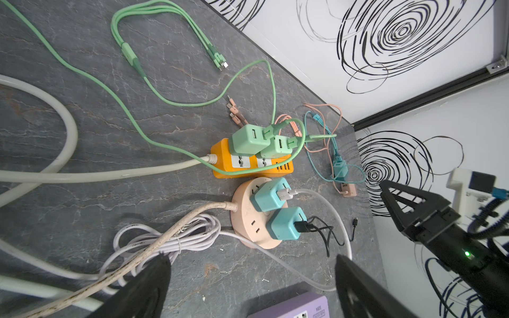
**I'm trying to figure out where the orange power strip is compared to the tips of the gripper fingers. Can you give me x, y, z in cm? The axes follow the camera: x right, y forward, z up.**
(-3.0, 15.5, 4.8)

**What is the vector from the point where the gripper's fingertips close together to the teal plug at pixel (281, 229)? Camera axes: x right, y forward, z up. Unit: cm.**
(4.0, 14.7, -3.5)

